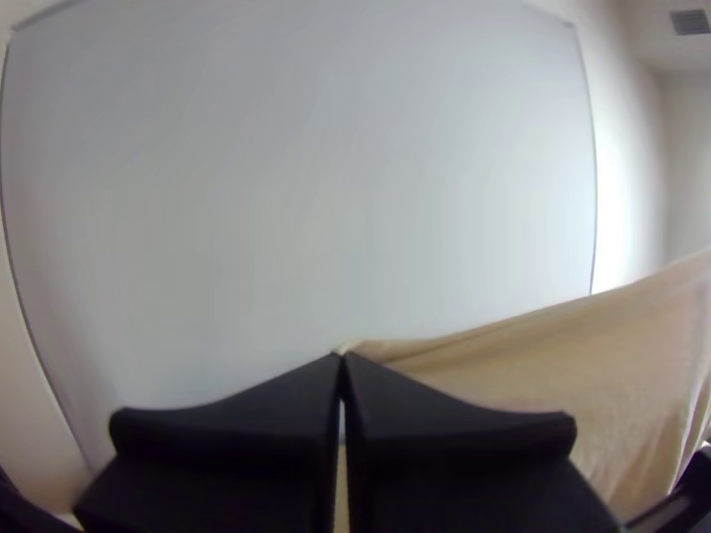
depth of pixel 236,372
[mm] 696 millimeters
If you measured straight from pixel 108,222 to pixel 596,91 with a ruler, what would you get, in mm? 1454 millimeters
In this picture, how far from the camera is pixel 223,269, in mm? 644 millimeters
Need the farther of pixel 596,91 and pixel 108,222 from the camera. pixel 596,91
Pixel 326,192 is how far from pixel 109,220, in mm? 454 millimeters
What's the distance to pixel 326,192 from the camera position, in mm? 675 millimeters
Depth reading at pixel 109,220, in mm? 548 millimeters
